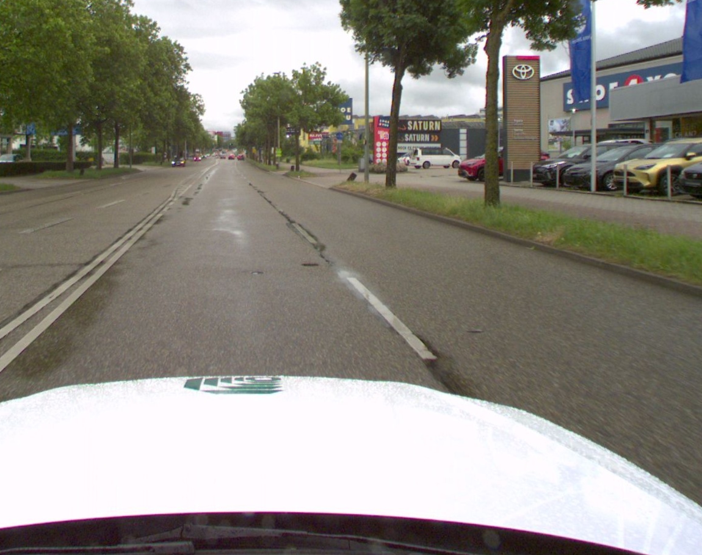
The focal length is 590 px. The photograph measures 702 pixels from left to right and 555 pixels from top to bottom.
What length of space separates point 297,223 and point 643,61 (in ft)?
200

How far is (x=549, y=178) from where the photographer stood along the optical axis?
2406 cm

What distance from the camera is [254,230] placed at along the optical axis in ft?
38.7

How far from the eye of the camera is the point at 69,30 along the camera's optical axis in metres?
22.2

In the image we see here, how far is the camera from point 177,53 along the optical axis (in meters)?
53.8

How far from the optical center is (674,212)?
14.3 meters

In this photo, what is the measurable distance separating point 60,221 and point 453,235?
29.2ft

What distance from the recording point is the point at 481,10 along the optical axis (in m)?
13.9

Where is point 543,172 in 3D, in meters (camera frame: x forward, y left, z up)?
(24.11, -7.05, 4.03)

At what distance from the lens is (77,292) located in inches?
251

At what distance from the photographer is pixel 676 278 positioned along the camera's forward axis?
7.46 metres

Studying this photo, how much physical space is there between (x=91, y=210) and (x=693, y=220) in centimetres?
1409

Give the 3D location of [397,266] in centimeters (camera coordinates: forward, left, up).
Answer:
(840, -55, 17)

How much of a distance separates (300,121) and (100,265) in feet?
125

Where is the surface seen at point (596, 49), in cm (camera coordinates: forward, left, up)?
(1976, -762, 718)

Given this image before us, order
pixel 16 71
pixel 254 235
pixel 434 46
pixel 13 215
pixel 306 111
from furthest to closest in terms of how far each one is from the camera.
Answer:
pixel 306 111
pixel 16 71
pixel 434 46
pixel 13 215
pixel 254 235

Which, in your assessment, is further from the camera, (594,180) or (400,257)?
(594,180)

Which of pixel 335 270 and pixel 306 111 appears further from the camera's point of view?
pixel 306 111

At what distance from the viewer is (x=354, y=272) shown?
25.8ft

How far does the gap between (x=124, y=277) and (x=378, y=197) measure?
13.0 m

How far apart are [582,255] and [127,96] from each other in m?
36.4

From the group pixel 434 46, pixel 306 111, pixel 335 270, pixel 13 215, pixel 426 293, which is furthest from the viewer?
pixel 306 111

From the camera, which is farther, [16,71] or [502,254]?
[16,71]
